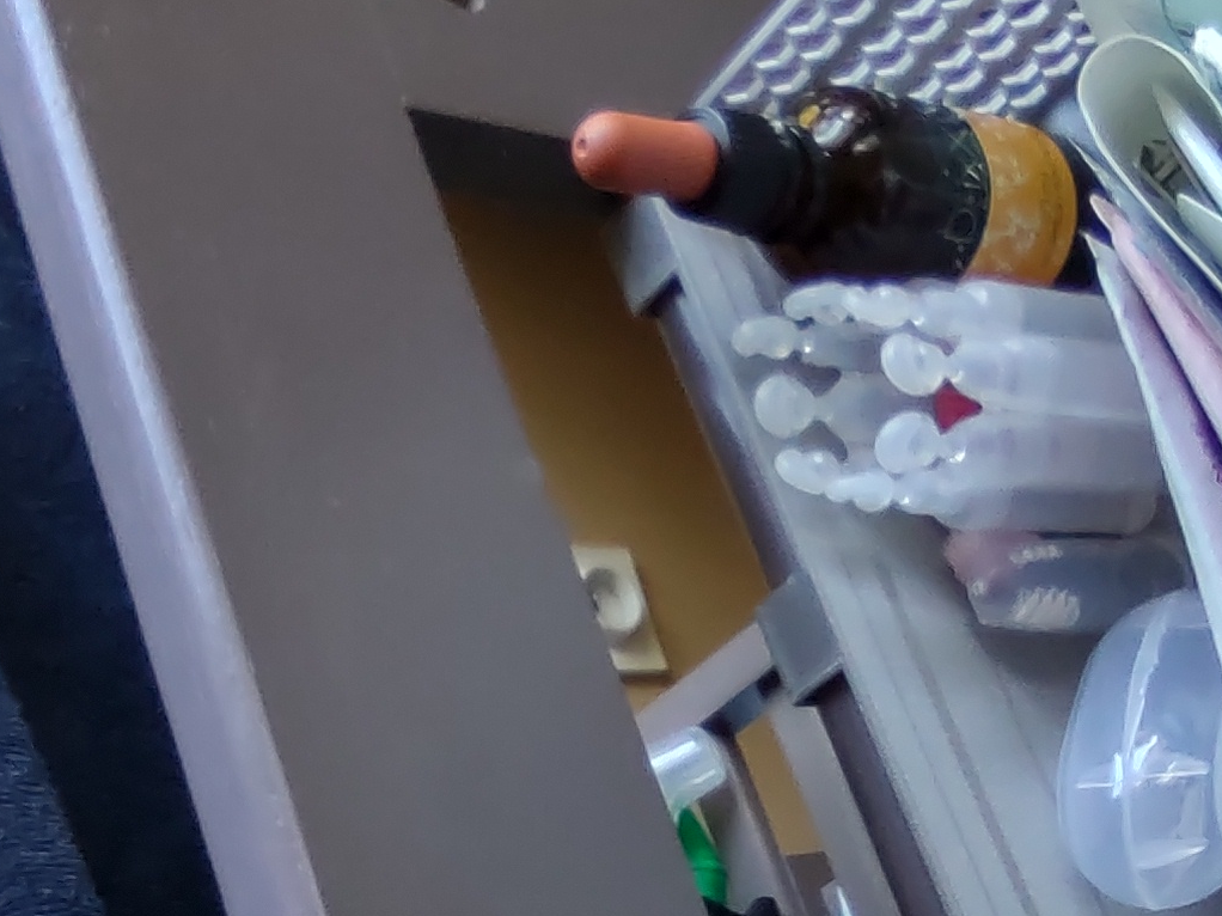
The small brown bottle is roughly 3.4 cm across.
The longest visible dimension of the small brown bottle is 9.0 cm.
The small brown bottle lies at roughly 39.6 cm from the camera.
